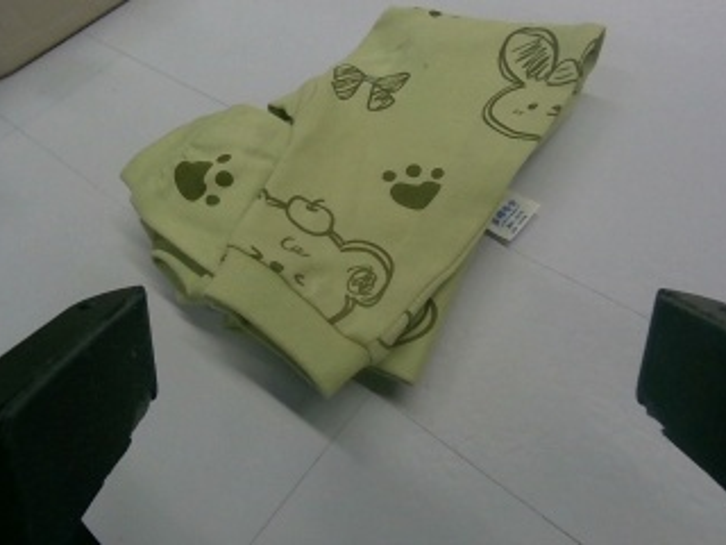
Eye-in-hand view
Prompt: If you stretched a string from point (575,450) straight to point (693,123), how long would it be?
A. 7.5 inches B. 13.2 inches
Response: A.

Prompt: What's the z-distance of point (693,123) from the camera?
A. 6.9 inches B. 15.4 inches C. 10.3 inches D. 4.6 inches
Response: C.

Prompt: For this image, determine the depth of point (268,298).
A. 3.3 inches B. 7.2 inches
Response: B.

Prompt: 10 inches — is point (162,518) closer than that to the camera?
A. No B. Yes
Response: B.

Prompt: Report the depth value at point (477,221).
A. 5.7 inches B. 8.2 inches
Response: B.

